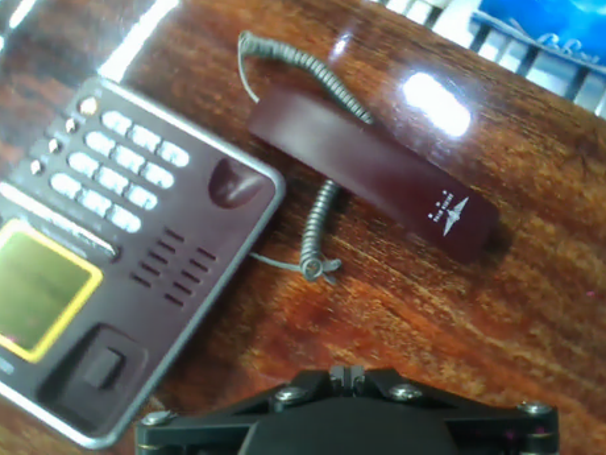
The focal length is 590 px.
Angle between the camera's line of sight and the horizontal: 81°
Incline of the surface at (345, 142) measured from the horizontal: 3°
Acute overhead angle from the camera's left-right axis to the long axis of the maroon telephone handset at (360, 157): 33°
